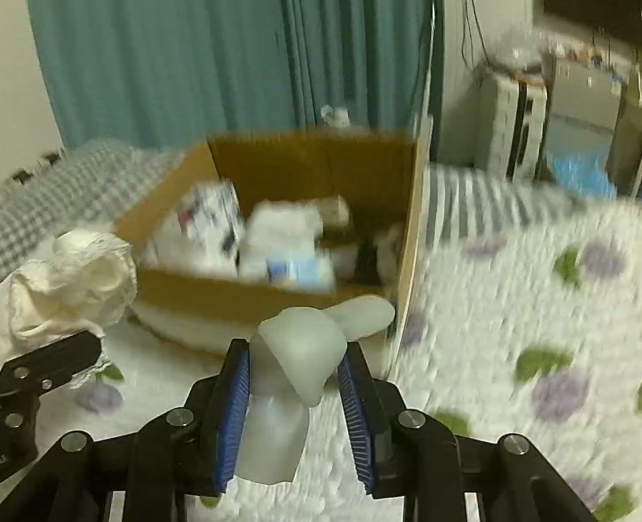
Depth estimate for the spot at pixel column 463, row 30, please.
5.0 feet
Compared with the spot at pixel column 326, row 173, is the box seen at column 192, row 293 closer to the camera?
yes
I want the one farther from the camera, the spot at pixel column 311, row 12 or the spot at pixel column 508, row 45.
the spot at pixel column 311, row 12
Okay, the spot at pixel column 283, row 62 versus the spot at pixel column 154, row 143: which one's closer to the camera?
the spot at pixel column 154, row 143
